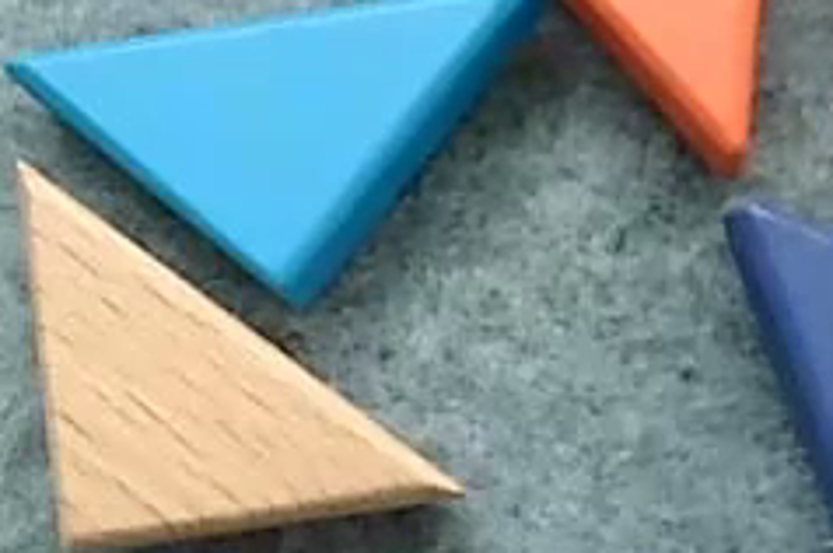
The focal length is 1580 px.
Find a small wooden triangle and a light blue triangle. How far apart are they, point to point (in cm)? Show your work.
Small wooden triangle: at (190, 432), depth ≈ 13.3 cm
Light blue triangle: at (285, 127), depth ≈ 13.4 cm
Difference across the image ≈ 2.7 cm
Depth difference = 13.4 - 13.3 = 0.1 cm
Total distance = √(difference across the image² + depth difference²) = √(2.7² + 0.1²) = 2.7 cm
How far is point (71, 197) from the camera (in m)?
0.136
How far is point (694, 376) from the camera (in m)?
0.136
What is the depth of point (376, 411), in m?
0.140
